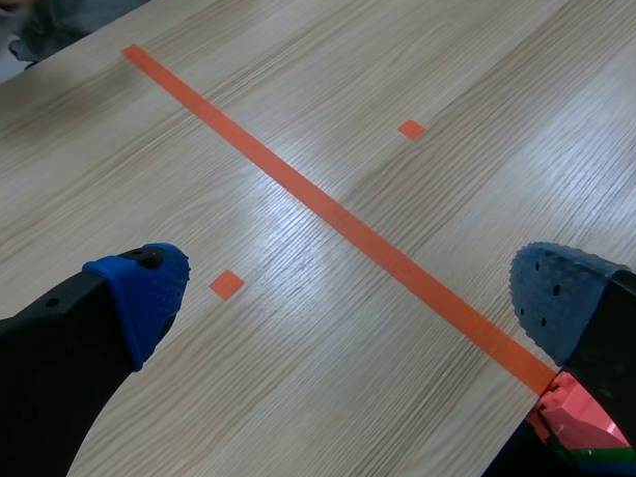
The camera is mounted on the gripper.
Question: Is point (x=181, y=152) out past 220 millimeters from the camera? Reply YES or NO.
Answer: YES

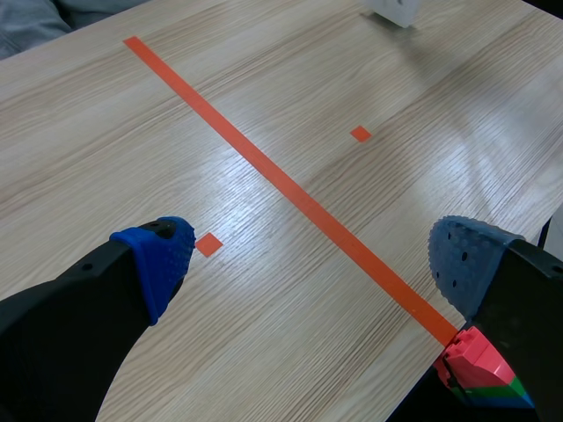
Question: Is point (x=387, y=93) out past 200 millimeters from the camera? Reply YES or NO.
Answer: YES

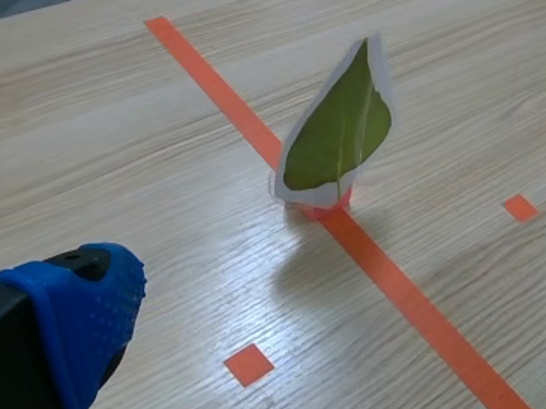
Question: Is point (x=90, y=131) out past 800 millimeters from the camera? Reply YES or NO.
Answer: NO

